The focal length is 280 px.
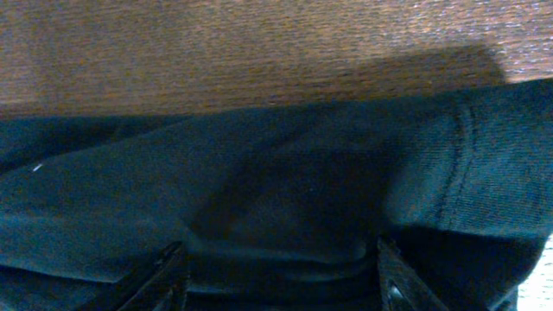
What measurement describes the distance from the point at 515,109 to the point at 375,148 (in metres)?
0.037

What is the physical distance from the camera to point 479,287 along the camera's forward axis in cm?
8.4

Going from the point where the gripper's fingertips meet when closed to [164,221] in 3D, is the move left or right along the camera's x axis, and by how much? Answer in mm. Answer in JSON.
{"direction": "left", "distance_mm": 41}

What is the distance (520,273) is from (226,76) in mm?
110

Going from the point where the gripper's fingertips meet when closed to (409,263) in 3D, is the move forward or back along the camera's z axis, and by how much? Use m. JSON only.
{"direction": "back", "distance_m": 0.020}

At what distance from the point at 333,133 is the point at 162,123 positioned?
62 millimetres

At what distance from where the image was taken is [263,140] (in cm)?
9.2

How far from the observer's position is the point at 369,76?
0.088 meters

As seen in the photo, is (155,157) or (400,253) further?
(155,157)

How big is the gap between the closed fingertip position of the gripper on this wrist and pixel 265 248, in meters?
0.005

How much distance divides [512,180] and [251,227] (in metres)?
0.079

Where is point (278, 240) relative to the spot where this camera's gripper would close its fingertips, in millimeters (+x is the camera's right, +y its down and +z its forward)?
(2, -5, 2)

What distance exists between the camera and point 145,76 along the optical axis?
10.4cm

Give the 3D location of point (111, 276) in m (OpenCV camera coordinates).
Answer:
(-0.069, 0.052, 0.118)

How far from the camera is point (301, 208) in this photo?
9.3 centimetres

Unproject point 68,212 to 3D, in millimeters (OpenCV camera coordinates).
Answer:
(-84, 24, 114)

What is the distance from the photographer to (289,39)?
9.1cm

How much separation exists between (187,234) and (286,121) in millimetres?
57

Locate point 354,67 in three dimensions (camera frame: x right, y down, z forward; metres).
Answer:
(0.026, -0.027, 0.089)

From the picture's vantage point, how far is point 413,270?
0.071m

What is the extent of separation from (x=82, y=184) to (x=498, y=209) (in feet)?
0.470

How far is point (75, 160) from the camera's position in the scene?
0.109 meters

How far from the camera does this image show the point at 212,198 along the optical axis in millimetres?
100

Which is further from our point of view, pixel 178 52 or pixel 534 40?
pixel 178 52
